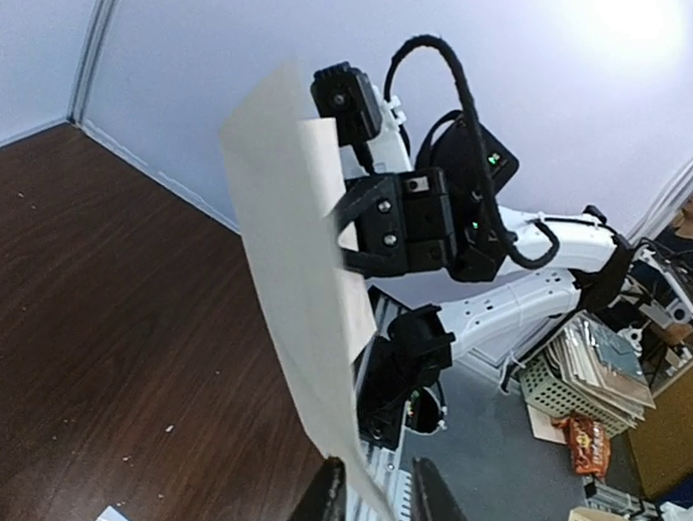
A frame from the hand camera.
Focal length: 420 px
[request] More than 30 cm between the camera and the point at (542, 140)? Reply YES or NO.
[reply] YES
[request] More than 36 cm between the camera and the point at (577, 10)? Reply YES or NO.
[reply] YES
[request] More than 80 cm between the camera and the point at (497, 269)? Reply YES or NO.
[reply] NO
